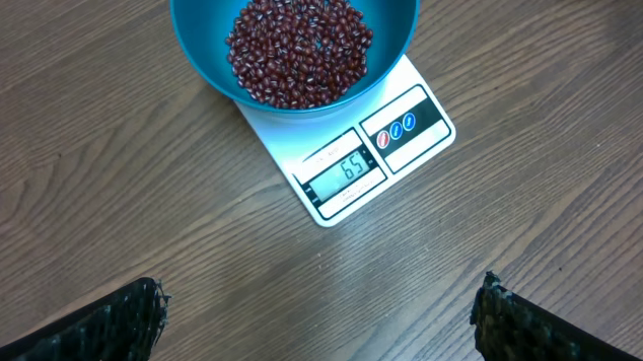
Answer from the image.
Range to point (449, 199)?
Roughly 30.5 cm.
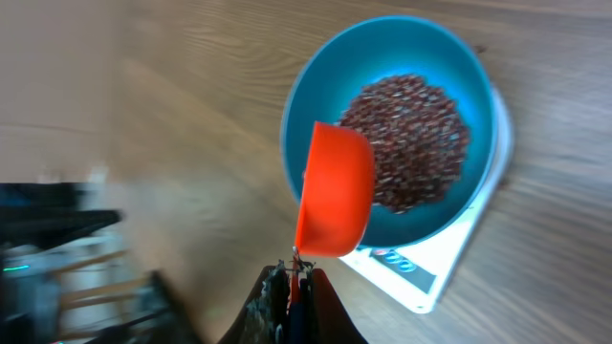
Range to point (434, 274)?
Roughly 27.4 cm.
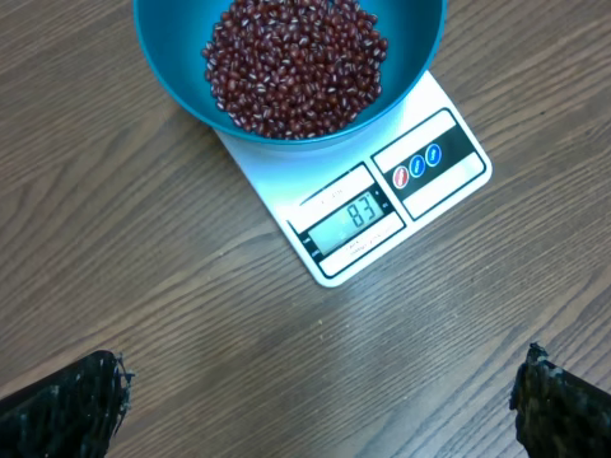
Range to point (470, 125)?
Roughly 31.2 cm.
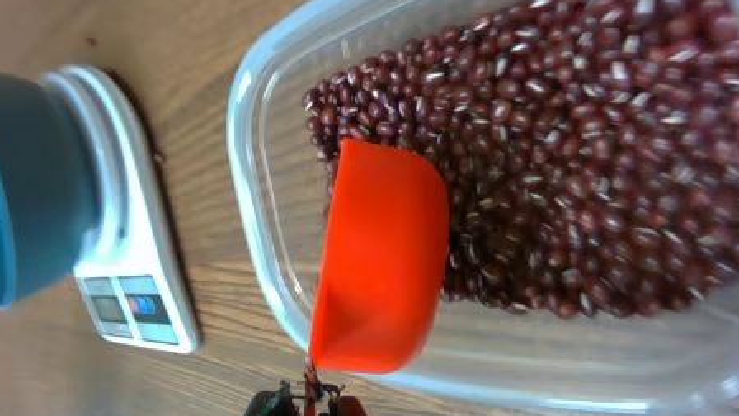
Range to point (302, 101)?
Roughly 19.3 cm.
